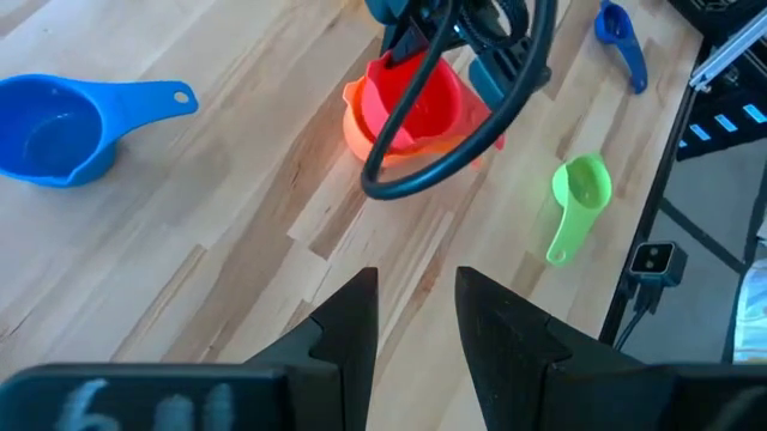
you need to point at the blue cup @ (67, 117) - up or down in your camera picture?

up

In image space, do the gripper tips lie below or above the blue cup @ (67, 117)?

below

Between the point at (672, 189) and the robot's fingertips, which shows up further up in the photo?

the point at (672, 189)

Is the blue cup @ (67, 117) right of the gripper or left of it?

left

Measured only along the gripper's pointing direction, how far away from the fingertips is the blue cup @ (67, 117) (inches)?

approximately 8.5 inches

